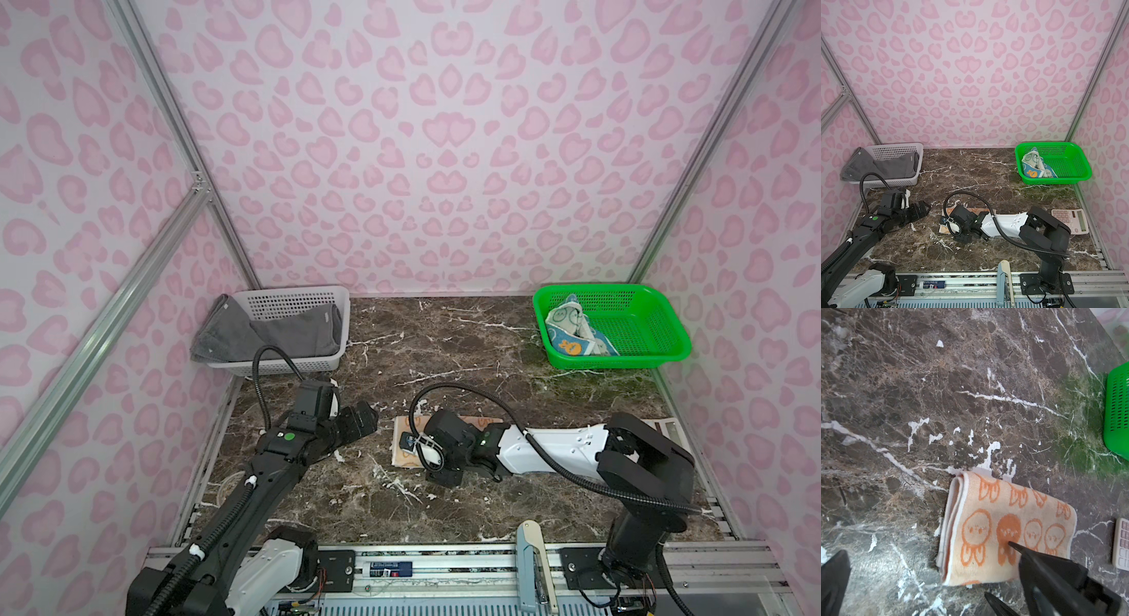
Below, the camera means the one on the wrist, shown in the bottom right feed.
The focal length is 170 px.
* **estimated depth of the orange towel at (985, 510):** 9 inches
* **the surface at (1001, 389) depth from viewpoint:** 11 inches
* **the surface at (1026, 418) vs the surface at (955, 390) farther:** the surface at (1026, 418)
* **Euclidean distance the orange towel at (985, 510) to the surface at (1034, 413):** 8 inches
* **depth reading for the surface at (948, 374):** 9 inches
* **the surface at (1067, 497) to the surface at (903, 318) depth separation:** 9 inches
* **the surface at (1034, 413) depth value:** 13 inches
